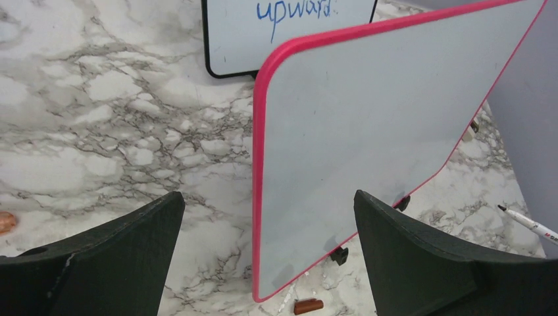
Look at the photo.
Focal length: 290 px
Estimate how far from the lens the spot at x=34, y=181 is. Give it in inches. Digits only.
11.6
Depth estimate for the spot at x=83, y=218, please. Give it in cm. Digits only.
30.2
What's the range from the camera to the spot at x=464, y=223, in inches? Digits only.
22.0
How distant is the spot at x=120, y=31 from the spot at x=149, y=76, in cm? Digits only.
7.1
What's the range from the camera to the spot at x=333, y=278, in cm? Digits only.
40.7
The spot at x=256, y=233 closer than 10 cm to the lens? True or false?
False
